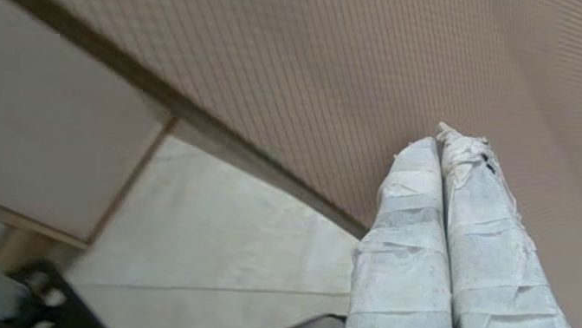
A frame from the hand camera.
> Say which is nearer to the lens: point x=47, y=308 or point x=122, y=284.
Point x=47, y=308.
> Quick one: depth of point x=48, y=126? I need it in cm.
About 140 centimeters.
> Tell me the distance from the viewpoint to point x=201, y=258. I need it in cm.
About 127 centimeters.
> distance camera point x=106, y=299
I need it in cm.
About 138 centimeters.
> How far is point x=167, y=271 from where the picture was taken? I need it in cm.
About 132 centimeters.
> So how far away from us is point x=10, y=152 in this picture? I need it in cm.
About 137 centimeters.
> Let me check the distance from point x=122, y=284 to point x=167, y=271. I need it in cm.
About 14 centimeters.
